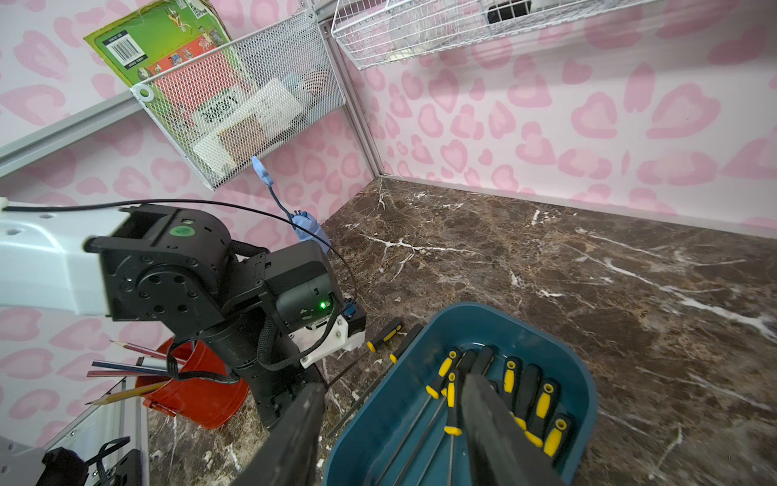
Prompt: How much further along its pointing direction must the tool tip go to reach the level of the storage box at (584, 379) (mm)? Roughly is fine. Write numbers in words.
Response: ninety-nine millimetres

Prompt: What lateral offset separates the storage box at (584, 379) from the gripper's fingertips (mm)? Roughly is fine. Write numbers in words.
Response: one hundred sixty-four millimetres to the right

